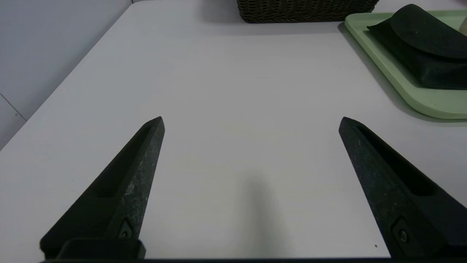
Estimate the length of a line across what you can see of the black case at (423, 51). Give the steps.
Real size ~ 7.6 cm
Opposite edges: (407, 68), (449, 26)
Size in pixels = sqrt((449 - 407)**2 + (68 - 26)**2) = 59 px
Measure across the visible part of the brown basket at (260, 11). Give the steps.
Real size ~ 22.7 cm
Opposite edges: (239, 11), (370, 11)
Size in pixels = 370 - 239 = 131 px
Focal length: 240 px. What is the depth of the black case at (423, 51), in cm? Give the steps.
Depth = focal length * real size / size in pixels = 240 * 7.6 / 59 = 30.9 cm
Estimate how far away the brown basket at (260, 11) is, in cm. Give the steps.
Depth = focal length * real size / size in pixels = 240 * 22.7 / 131 = 41.6 cm
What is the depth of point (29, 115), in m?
0.284
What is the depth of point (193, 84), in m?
0.307
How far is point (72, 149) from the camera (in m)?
0.238
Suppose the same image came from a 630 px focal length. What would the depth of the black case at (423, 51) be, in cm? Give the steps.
Depth = focal length * real size / size in pixels = 630 * 7.6 / 59 = 81.2 cm
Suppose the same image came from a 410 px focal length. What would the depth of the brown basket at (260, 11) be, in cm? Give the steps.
Depth = focal length * real size / size in pixels = 410 * 22.7 / 131 = 71.0 cm
